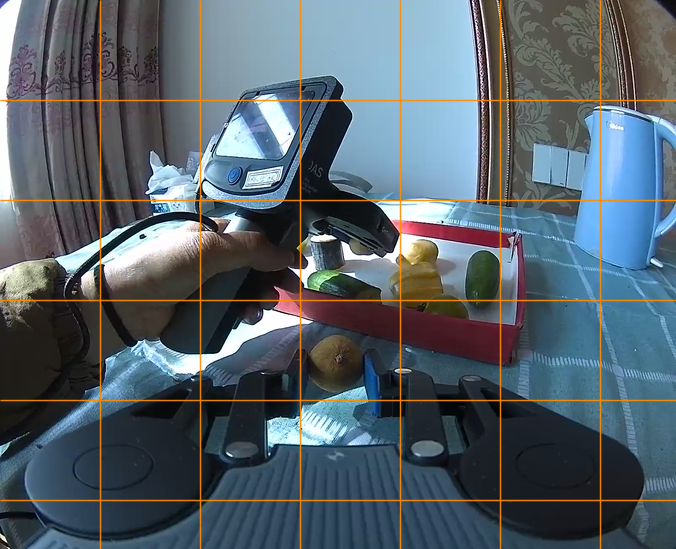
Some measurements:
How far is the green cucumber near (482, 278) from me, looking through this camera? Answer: 25.0 centimeters
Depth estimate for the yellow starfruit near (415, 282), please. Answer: 26.7 centimeters
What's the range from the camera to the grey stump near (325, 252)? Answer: 32.4 centimeters
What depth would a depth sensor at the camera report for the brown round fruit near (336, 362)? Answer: 12.5 centimeters
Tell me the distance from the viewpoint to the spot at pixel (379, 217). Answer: 20.4 centimeters
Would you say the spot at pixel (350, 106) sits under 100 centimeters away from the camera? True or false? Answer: true
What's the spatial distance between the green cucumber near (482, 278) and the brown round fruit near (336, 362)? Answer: 18.1 centimeters
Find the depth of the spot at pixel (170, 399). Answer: 7.4 centimeters
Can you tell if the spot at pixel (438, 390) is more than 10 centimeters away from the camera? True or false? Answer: false
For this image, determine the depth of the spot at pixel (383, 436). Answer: 15.7 centimeters
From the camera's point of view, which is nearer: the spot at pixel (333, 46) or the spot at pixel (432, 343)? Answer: the spot at pixel (432, 343)
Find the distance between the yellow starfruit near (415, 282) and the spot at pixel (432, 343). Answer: 7.0 centimeters
